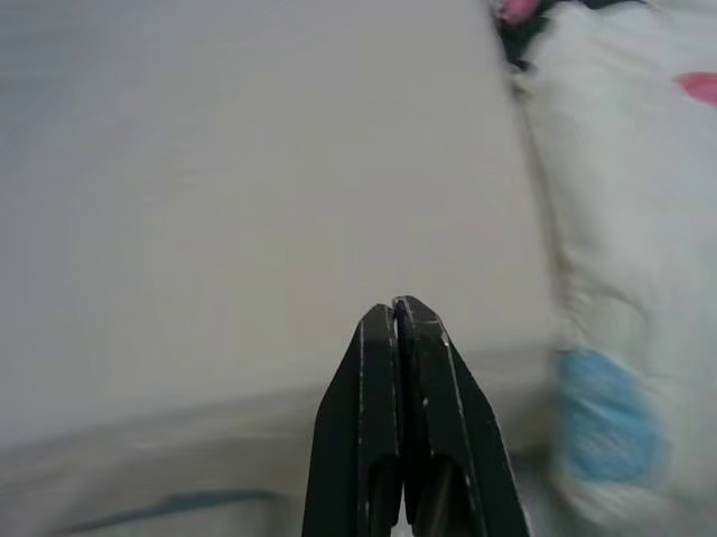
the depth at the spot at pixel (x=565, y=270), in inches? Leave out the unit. 12.3
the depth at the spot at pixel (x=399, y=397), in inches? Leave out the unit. 3.0
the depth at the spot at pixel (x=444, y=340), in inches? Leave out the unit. 3.3
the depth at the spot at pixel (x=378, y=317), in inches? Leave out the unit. 3.7
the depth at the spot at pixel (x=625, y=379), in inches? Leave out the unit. 10.7
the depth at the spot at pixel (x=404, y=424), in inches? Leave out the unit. 2.9
